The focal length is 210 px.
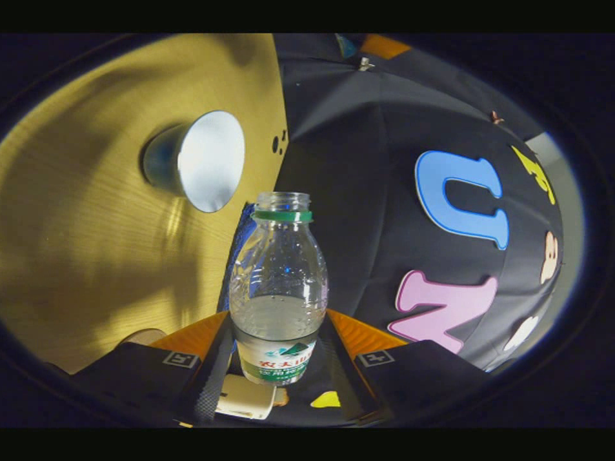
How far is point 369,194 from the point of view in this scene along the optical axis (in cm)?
55.8

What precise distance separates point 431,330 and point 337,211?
1.368 ft

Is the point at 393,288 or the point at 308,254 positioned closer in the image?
the point at 308,254

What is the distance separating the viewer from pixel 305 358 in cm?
12.3

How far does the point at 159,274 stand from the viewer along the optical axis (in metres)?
0.142

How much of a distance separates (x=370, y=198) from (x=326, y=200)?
122 millimetres

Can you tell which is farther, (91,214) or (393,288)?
(393,288)

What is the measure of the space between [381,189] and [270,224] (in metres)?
0.511

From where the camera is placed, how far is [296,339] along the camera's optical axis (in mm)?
110

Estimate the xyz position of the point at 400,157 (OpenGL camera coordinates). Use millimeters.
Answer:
(294, 257, -580)

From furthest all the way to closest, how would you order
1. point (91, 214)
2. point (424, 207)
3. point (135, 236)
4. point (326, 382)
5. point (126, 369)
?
point (424, 207) > point (326, 382) > point (135, 236) > point (91, 214) > point (126, 369)

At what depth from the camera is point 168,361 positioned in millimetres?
56

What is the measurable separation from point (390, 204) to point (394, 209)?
2.0 centimetres

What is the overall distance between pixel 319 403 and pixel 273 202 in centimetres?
54.7

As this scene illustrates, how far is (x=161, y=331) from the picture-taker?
140mm

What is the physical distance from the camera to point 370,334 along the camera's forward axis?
105 mm

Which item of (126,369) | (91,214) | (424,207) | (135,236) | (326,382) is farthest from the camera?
(424,207)

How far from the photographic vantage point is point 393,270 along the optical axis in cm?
46.1

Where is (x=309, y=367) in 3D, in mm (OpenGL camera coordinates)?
(21, -361, -402)

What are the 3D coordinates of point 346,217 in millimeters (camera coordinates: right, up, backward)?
(104, 40, -549)

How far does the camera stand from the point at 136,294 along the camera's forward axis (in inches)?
4.45

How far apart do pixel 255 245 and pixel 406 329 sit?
0.449 meters
